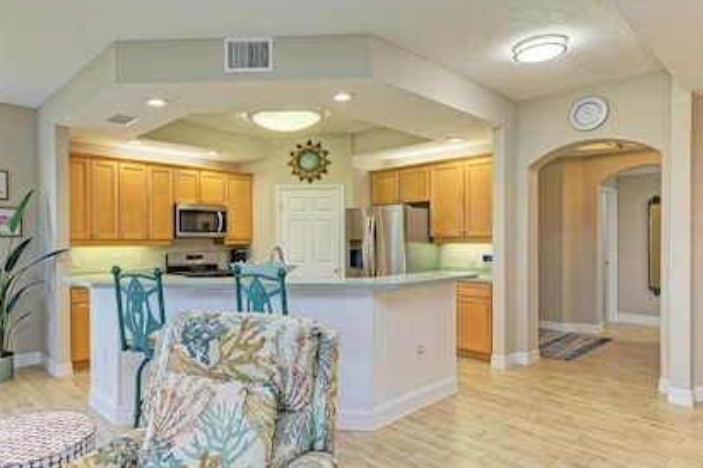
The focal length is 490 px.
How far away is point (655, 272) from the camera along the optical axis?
7.84 metres

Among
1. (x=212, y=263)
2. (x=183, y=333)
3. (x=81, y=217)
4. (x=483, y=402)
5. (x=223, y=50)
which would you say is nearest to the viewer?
(x=183, y=333)

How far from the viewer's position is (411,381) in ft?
12.6

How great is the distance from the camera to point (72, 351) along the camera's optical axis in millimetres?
4559

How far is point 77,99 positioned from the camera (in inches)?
152

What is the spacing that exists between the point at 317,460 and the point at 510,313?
13.5 feet

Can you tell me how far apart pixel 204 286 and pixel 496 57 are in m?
2.83

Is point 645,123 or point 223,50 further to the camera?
point 645,123

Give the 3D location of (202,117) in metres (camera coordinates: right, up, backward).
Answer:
(-1.72, 1.34, -5.46)

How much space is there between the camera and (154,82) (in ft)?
10.9

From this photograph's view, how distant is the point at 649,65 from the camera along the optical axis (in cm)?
427

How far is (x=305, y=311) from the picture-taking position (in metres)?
3.50

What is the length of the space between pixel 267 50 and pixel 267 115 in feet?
2.90

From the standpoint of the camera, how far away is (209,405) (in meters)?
1.51

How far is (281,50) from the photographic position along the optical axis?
3380mm

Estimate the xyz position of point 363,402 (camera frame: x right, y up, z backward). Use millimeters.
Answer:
(66, -1176, -3465)

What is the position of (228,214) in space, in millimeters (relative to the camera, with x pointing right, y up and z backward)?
(-1667, 263, -6406)

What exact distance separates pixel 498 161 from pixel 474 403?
8.03ft

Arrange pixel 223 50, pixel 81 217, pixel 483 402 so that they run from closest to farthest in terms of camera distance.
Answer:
pixel 223 50
pixel 483 402
pixel 81 217

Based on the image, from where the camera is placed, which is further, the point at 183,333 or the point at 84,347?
the point at 84,347

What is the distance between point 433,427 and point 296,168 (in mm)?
3932

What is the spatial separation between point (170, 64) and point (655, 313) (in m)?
7.63

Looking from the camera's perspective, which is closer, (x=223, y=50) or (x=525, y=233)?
(x=223, y=50)
